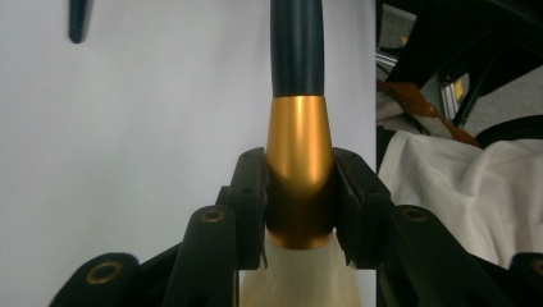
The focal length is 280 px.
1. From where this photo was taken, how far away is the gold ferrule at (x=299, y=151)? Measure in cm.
The gold ferrule at (x=299, y=151) is at a depth of 7.3 centimeters.
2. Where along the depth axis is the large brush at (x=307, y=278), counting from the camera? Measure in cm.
The z-distance from the camera to the large brush at (x=307, y=278) is 7.4 centimeters.
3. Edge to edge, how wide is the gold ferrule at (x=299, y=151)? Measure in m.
The width across the gold ferrule at (x=299, y=151) works out to 0.018 meters.
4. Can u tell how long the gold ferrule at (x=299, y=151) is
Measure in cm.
The length of the gold ferrule at (x=299, y=151) is about 4.1 centimeters.
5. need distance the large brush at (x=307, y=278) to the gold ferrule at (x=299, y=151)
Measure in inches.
Straight-line distance, the large brush at (x=307, y=278) to the gold ferrule at (x=299, y=151): 1.3 inches.
